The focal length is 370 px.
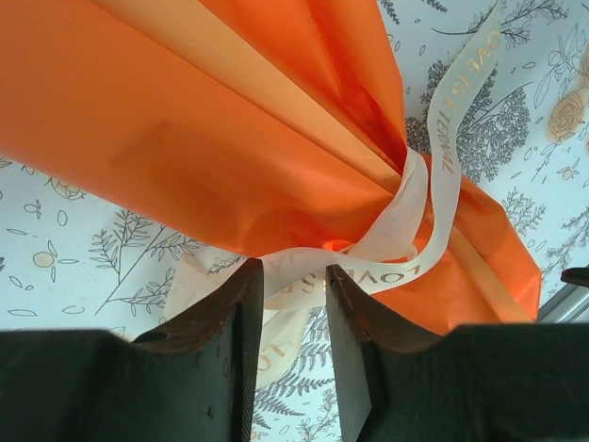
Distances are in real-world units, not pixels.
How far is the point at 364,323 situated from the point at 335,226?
0.245 ft

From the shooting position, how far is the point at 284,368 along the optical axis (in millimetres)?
164

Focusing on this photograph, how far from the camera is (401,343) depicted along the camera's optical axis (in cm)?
6.9

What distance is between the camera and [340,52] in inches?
5.61

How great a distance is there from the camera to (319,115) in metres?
0.132

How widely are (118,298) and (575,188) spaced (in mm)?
322

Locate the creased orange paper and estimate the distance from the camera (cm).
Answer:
[180,136], 12.2 cm

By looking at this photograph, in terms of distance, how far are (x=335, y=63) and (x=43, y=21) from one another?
0.321 ft

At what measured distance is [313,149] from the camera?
135 millimetres

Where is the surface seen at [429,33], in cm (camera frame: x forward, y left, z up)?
(19.8, -7.2, 10.1)

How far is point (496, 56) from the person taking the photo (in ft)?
0.699

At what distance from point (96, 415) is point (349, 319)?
0.204 feet

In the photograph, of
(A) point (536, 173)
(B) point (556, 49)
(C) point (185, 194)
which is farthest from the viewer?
(A) point (536, 173)

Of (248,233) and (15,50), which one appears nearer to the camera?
(15,50)

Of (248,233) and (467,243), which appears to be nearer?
(248,233)

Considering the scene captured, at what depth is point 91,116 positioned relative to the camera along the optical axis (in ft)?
0.371

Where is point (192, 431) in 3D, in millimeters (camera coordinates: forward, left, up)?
(60, 17, -35)

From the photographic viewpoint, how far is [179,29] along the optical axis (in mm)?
114

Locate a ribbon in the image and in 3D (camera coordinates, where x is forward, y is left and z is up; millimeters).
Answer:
(435, 173), at (167, -64, 21)
